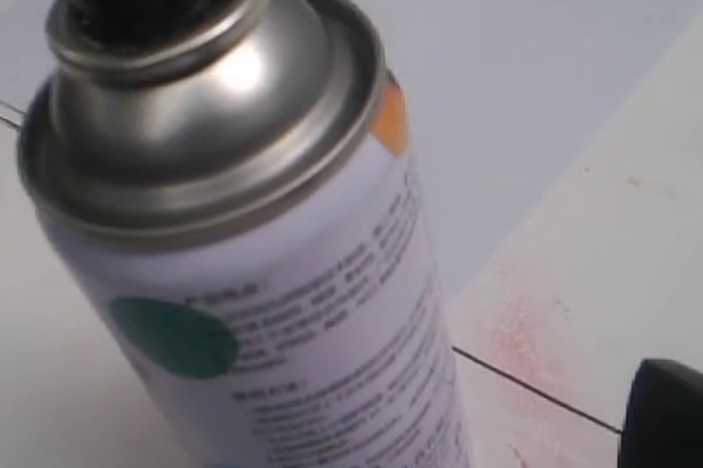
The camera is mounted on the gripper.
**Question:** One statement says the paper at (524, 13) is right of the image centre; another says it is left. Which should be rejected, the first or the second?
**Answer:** The second

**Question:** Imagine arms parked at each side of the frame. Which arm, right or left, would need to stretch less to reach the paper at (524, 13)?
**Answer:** Right

